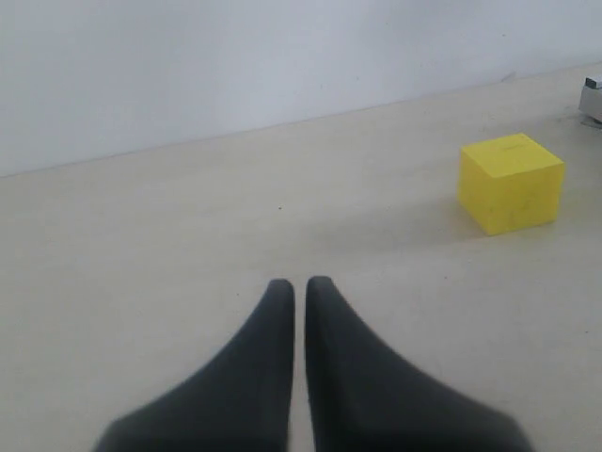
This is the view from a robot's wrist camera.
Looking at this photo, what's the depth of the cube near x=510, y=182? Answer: about 36.6 cm
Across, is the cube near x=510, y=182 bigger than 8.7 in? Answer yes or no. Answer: no
